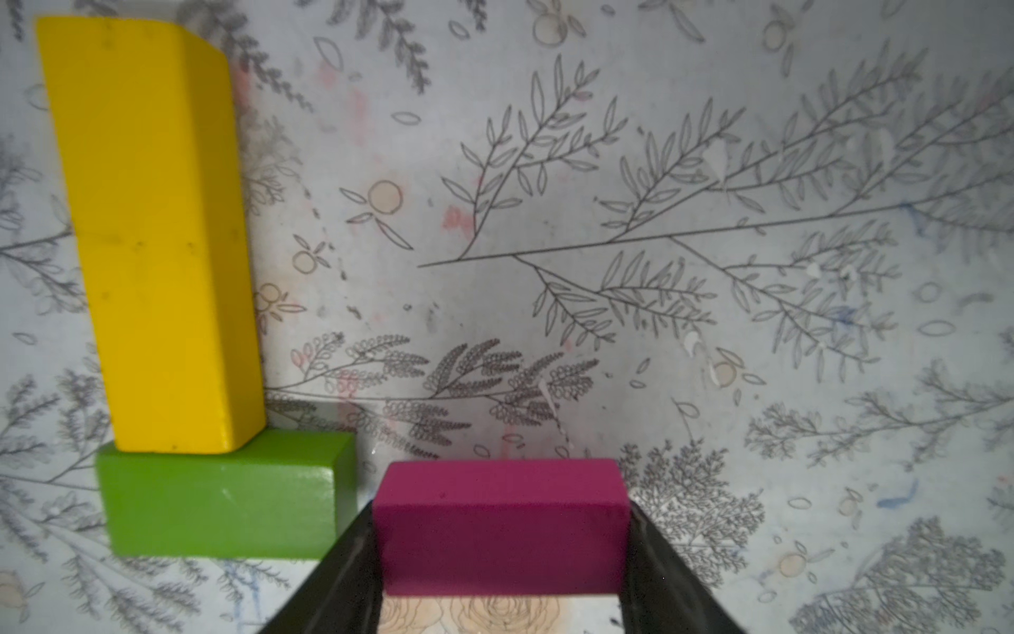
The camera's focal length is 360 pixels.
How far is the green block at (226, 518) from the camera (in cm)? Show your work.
Physical size ≈ 2.8 cm
Opposite edges: (226, 454), (226, 557)
Size in the image = 557 - 454 = 103 px
Distance = focal length * physical size / size in the image = 360 * 2.8 / 103 = 9.8 cm
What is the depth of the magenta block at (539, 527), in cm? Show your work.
Physical size ≈ 5.8 cm
Opposite edges: (376, 529), (628, 526)
Size in the image = sqrt((628 - 376)^2 + (529 - 526)^2) = 252 px
Distance = focal length * physical size / size in the image = 360 * 5.8 / 252 = 8.3 cm
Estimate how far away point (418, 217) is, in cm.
9.4
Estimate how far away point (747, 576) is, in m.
0.121
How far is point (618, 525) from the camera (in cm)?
8.2
